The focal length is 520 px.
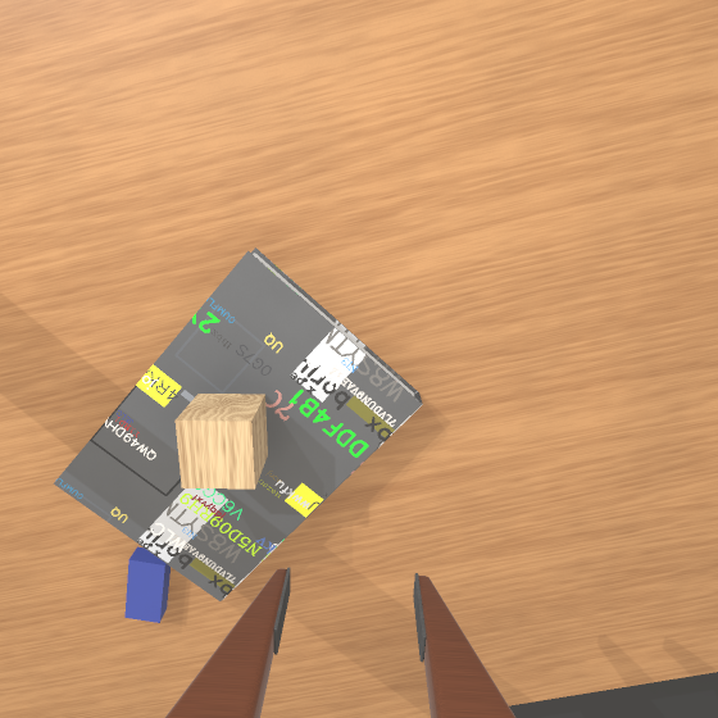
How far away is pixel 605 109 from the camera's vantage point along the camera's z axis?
245 millimetres

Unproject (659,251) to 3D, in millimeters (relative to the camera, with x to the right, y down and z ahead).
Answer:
(153, -55, 264)

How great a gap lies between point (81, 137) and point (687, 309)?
31.8cm

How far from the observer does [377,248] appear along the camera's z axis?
0.869 ft

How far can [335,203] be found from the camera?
259 millimetres

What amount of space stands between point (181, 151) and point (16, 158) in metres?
0.081

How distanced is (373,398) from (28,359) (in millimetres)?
190

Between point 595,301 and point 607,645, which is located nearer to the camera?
point 595,301

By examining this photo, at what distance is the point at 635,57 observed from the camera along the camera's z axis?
0.239 meters

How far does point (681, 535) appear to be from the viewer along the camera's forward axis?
0.313 m

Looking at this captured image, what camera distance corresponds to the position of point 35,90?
9.64 inches

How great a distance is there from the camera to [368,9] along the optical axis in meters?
0.234

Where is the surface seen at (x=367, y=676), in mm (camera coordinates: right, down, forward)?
(6, 212, 347)

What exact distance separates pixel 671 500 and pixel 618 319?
118 millimetres

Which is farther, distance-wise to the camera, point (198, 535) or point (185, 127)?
point (198, 535)

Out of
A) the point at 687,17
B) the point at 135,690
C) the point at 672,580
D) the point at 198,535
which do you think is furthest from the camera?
the point at 135,690

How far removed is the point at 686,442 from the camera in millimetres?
295
